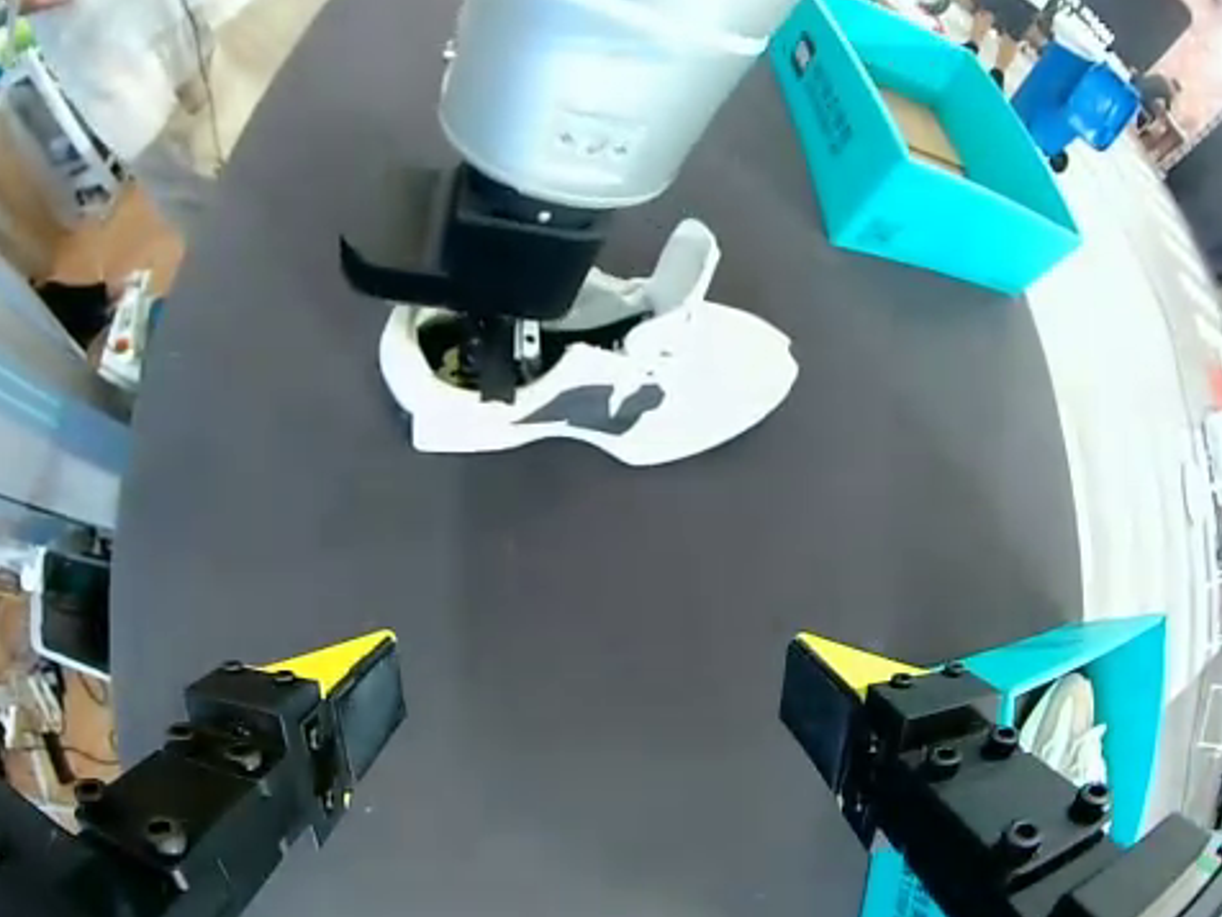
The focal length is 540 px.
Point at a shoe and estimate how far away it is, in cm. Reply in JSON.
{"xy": [666, 373], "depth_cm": 32.9}
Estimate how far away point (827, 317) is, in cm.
45.6
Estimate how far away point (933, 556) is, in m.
0.41
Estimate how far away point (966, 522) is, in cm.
41.9
